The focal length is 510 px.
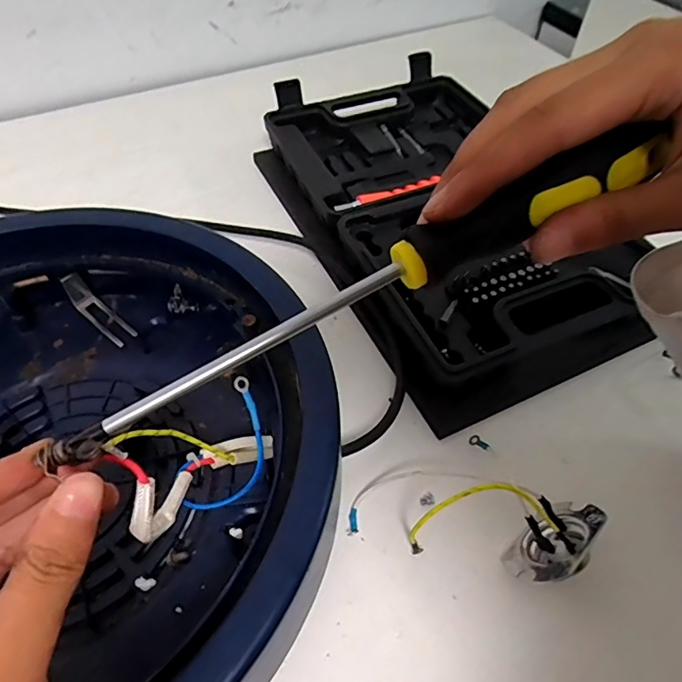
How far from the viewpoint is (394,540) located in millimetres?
287

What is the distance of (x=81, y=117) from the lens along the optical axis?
22.29 inches

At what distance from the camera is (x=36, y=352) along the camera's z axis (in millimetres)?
344

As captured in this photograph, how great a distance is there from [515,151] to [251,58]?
58.7 centimetres

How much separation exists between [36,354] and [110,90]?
37.5 cm

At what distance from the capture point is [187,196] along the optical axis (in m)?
0.479

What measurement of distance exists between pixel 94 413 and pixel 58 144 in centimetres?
35.0

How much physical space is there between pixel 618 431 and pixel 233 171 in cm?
40.3

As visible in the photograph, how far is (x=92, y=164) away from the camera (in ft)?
1.676

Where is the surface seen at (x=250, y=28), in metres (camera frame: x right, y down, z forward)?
(-0.108, -0.374, 0.609)

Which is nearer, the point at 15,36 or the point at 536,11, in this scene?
the point at 15,36

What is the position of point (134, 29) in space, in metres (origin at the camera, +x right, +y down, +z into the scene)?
(-0.222, -0.333, 0.544)

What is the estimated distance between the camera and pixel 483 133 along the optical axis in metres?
0.165

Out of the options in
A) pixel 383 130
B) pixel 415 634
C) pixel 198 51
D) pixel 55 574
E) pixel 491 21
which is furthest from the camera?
pixel 491 21

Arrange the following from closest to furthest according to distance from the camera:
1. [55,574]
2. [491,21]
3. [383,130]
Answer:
[55,574] < [383,130] < [491,21]

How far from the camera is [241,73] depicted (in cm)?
63.3

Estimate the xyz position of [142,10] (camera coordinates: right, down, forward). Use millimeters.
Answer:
(-209, -349, 537)

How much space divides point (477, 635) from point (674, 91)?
0.252m

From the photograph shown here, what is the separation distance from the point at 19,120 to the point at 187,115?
17.7cm

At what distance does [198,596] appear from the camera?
0.256 metres

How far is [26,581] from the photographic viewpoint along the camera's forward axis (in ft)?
0.449

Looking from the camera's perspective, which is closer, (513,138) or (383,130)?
(513,138)

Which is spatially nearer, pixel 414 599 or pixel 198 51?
pixel 414 599
